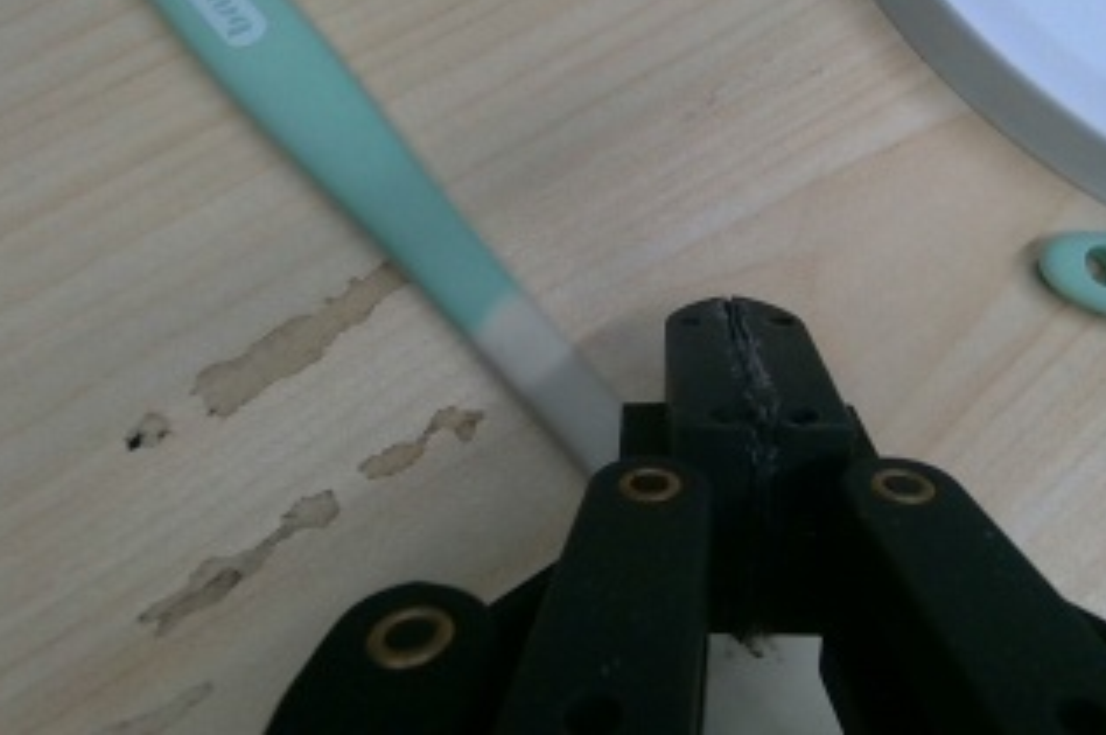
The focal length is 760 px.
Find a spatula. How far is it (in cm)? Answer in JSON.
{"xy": [341, 141], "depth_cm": 12.3}
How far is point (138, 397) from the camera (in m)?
0.112
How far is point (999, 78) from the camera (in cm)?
12.6
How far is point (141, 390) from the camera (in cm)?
11.2
